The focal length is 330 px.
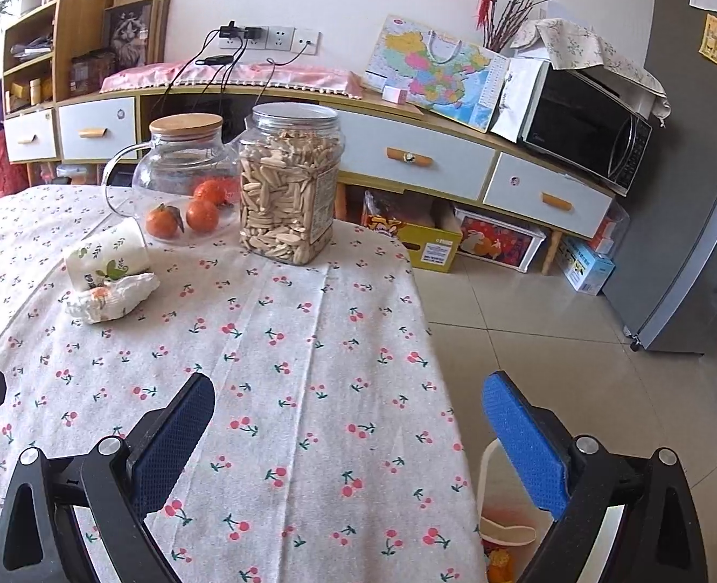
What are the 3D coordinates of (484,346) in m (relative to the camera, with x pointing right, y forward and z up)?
(0.301, 0.751, -0.131)

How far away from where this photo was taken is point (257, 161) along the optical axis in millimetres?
273

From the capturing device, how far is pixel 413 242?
2.911ft

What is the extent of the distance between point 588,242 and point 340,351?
1186mm

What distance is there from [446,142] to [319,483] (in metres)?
0.83

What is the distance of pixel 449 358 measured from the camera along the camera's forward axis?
2.302 ft

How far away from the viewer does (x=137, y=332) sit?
22.7cm

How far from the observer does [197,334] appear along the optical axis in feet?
0.79

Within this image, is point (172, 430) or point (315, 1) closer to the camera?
point (172, 430)

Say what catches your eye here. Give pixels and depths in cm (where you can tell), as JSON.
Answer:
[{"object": "white bin", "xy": [490, 477]}, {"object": "wrapper", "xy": [111, 296], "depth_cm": 21.8}, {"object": "long sideboard", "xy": [404, 147], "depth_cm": 79.6}, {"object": "fridge", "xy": [700, 175]}]

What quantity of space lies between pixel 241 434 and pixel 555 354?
0.84 meters

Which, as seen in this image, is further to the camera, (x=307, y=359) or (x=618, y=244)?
(x=618, y=244)

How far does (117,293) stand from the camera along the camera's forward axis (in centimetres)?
22.2

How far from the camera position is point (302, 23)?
782 mm

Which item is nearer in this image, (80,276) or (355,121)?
(80,276)

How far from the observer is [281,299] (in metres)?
0.29

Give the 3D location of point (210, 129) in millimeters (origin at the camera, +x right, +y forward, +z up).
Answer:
(-151, 286, 165)

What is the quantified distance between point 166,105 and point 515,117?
0.97 metres
